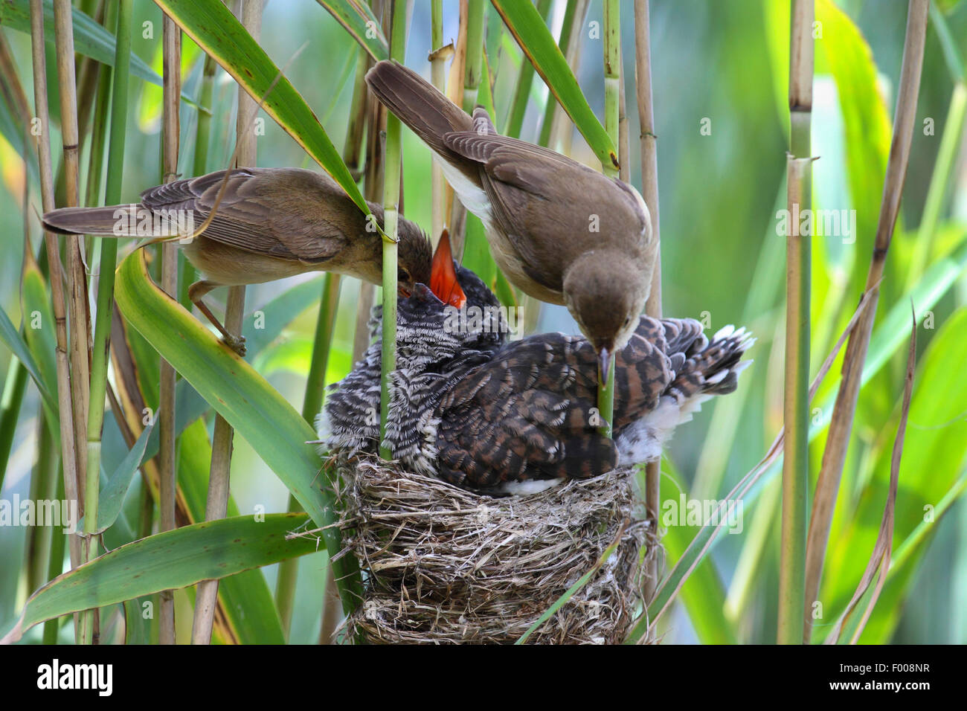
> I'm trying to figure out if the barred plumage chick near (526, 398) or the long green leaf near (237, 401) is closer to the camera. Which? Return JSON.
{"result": "long green leaf"}
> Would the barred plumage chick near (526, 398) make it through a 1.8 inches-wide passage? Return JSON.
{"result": false}
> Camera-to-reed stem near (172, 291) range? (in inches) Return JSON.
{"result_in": 13.1}
